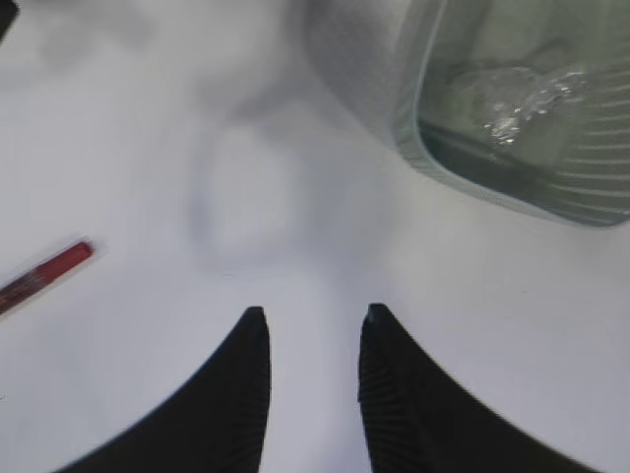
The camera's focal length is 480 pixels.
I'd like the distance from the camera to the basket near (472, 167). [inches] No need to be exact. 14 in
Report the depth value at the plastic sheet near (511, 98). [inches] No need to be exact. 12 in
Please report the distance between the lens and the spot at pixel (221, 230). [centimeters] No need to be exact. 33 cm
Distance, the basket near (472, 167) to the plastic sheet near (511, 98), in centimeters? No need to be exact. 6 cm
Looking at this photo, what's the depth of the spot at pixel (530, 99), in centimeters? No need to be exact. 31 cm
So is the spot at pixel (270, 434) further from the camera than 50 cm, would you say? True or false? False
